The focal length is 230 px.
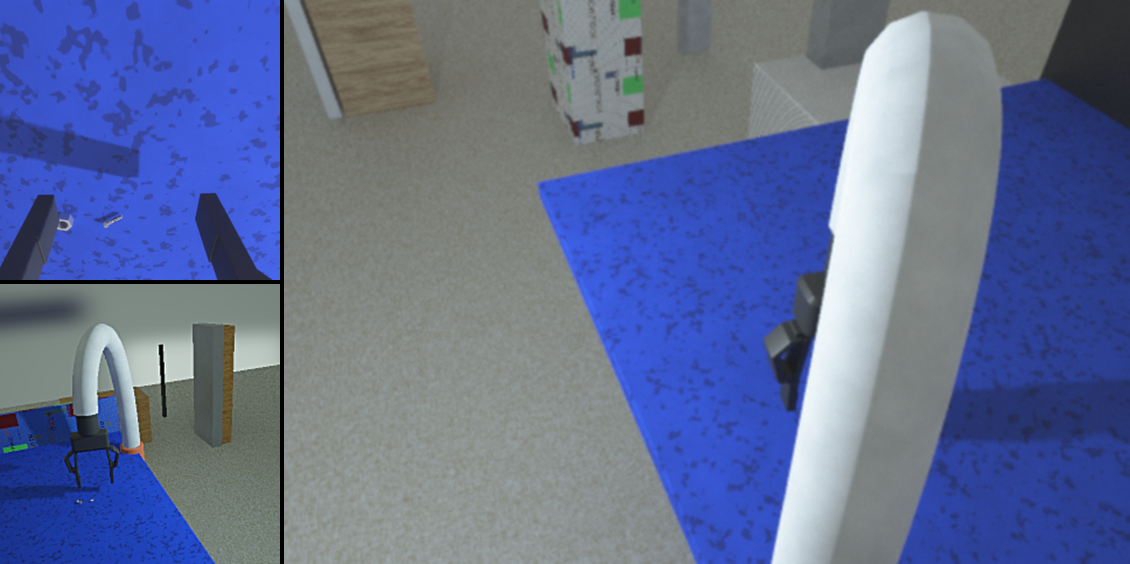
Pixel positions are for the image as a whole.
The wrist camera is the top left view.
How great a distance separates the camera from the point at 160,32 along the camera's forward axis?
0.120 metres

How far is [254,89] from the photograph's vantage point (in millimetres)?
138

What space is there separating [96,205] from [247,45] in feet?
0.486

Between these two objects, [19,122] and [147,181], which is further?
[147,181]

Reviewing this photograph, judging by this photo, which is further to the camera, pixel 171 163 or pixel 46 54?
pixel 171 163

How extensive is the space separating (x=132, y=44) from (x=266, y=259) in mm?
228

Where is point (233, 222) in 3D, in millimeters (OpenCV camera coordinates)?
(78, 69, 196)

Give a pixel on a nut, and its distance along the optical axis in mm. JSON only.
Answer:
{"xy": [65, 218], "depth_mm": 179}

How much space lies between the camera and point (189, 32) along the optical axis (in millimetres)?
120

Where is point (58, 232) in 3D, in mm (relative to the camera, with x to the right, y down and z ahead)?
(-70, 80, 196)

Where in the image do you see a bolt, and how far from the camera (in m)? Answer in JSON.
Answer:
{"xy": [108, 222], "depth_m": 0.186}

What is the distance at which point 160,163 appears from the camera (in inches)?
6.39

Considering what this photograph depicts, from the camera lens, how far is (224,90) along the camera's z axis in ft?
0.450

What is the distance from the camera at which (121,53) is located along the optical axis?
0.124 metres

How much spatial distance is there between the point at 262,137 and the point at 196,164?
4.5cm

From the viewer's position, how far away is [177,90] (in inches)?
5.35

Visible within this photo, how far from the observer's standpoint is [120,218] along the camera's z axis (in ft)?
0.601

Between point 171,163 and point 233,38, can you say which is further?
point 171,163

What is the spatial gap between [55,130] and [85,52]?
53 mm
